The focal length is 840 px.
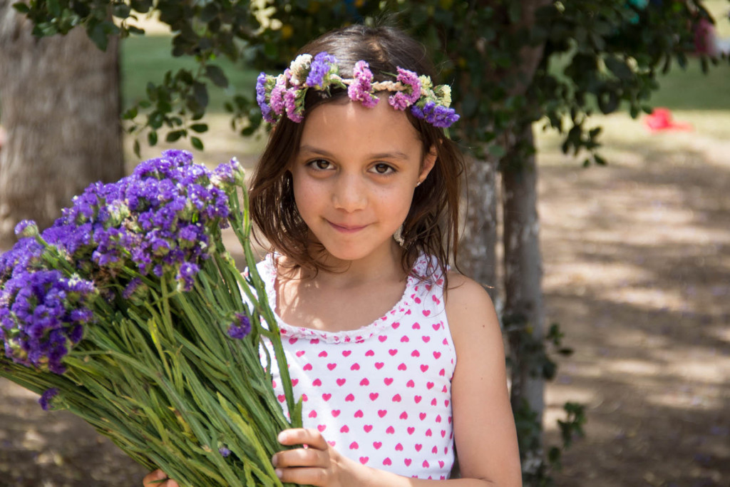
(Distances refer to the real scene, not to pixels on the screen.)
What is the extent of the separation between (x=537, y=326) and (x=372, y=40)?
1.58 meters

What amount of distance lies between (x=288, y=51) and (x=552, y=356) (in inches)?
108

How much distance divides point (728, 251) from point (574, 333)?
194 centimetres

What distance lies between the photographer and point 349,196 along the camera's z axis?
164 cm

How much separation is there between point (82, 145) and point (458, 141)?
3432 millimetres

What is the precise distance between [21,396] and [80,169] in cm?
148

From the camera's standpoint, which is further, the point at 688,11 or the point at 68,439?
the point at 68,439

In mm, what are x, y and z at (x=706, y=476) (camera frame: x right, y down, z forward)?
(1399, 956, 3463)

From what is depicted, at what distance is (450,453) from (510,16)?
1.20 m

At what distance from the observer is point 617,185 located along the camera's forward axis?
7.91m

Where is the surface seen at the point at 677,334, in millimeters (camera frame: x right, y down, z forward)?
(1835, 531, 4957)

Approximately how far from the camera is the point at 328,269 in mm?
1909

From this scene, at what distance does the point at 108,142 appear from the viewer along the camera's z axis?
17.0 feet

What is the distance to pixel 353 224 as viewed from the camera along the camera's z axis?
5.54ft

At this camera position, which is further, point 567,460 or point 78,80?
point 78,80

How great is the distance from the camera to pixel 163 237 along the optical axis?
1322mm

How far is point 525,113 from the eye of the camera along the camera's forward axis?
2596 mm

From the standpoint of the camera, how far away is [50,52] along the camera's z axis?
4945 millimetres

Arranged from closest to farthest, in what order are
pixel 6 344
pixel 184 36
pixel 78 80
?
pixel 6 344
pixel 184 36
pixel 78 80

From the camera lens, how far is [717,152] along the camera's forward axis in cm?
872

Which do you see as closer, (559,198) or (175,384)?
(175,384)

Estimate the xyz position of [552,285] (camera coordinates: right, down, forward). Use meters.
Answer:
(1.28, 0.29, 5.76)

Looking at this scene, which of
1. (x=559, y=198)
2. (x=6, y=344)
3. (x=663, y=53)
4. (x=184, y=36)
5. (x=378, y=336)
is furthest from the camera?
(x=559, y=198)
